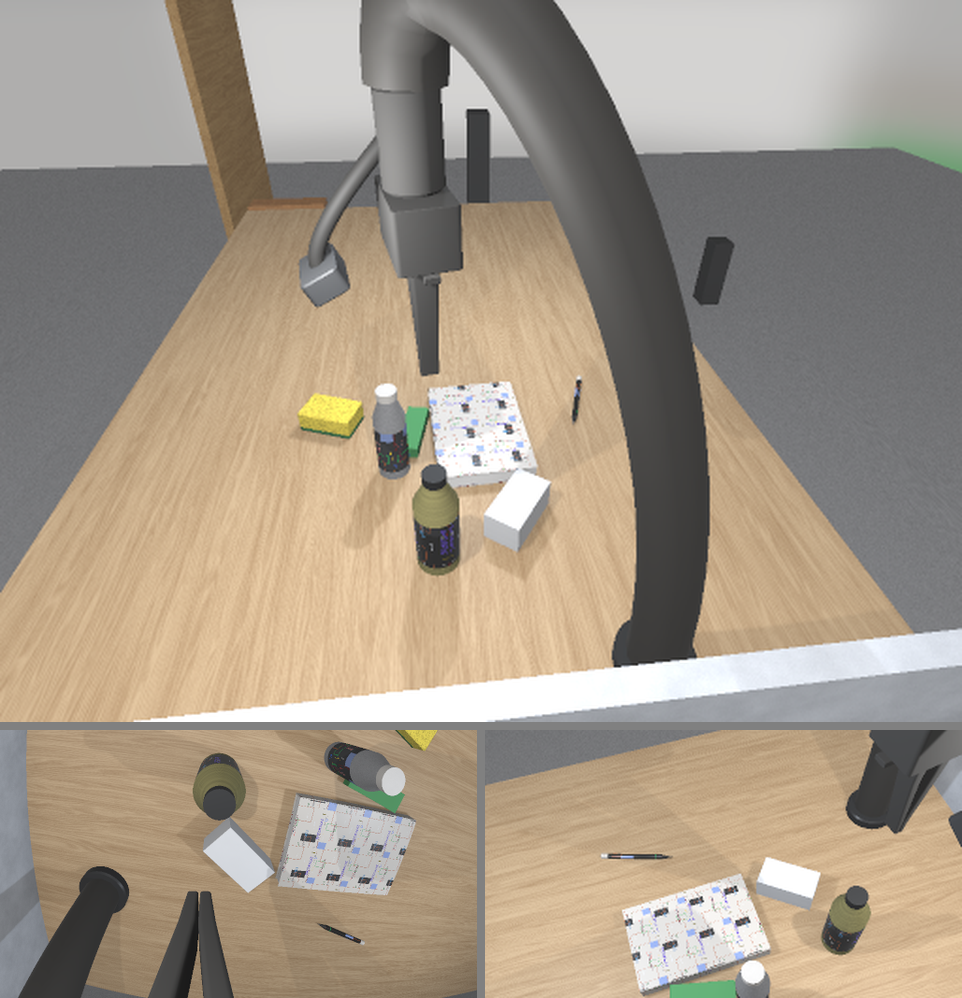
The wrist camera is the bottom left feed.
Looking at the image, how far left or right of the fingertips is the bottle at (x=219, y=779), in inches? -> 0.4 inches right
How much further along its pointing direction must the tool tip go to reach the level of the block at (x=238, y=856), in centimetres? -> about 26.3 centimetres
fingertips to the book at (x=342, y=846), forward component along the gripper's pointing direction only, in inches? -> about 11.1 inches
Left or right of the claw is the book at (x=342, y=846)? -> right
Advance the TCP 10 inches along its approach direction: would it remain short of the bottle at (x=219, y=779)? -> no
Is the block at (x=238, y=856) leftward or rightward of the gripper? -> right
